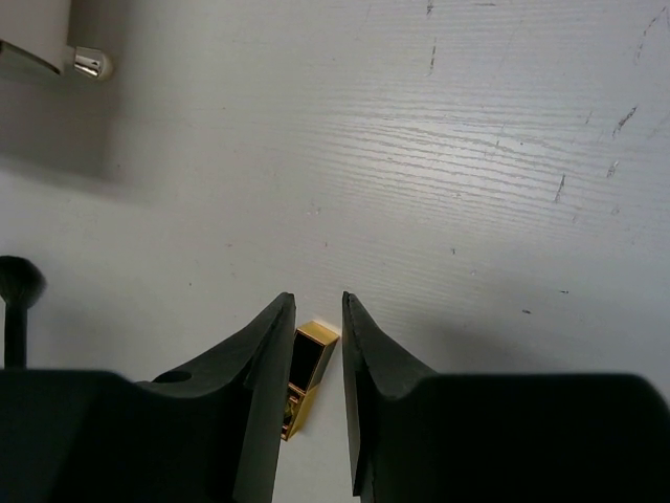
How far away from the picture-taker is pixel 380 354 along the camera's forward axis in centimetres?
9.0

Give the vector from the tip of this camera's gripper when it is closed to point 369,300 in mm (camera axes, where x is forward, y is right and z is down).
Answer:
(115, 28, 11)

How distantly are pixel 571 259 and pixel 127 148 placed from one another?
33.4cm

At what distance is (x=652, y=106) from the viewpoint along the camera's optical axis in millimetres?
202

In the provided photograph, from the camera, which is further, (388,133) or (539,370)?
(388,133)

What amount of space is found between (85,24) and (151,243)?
0.198 metres

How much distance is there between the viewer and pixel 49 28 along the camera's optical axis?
0.271 meters

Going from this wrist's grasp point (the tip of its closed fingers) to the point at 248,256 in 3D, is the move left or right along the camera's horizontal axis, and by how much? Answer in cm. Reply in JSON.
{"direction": "left", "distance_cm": 5.6}

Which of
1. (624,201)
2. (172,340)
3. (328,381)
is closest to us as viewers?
(624,201)

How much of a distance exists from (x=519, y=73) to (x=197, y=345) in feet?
0.939

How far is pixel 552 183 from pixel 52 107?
0.413m

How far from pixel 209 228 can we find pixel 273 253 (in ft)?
0.190

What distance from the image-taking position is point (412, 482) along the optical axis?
0.155 feet

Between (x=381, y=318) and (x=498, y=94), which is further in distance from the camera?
(x=381, y=318)

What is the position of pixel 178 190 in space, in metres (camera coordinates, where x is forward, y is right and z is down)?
(0.318, -0.122, -0.052)

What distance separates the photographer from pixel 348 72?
0.260 meters

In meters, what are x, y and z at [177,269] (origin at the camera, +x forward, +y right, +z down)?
(0.323, -0.125, 0.010)

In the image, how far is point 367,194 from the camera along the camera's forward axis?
10.25 inches

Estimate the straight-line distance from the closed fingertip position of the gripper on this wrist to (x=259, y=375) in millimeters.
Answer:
65

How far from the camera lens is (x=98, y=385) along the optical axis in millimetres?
35

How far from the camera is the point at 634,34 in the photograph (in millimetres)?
203

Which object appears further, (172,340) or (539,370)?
(172,340)

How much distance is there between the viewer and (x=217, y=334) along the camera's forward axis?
1.023 feet

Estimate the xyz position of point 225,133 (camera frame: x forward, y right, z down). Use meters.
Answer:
(0.298, -0.080, -0.090)

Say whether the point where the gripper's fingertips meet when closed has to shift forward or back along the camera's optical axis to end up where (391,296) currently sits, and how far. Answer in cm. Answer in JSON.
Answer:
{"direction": "forward", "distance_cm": 10.9}

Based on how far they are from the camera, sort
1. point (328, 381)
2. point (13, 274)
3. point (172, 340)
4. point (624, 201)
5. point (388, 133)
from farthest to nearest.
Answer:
point (13, 274) > point (172, 340) > point (328, 381) > point (388, 133) > point (624, 201)

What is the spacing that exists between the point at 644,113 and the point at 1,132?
522mm
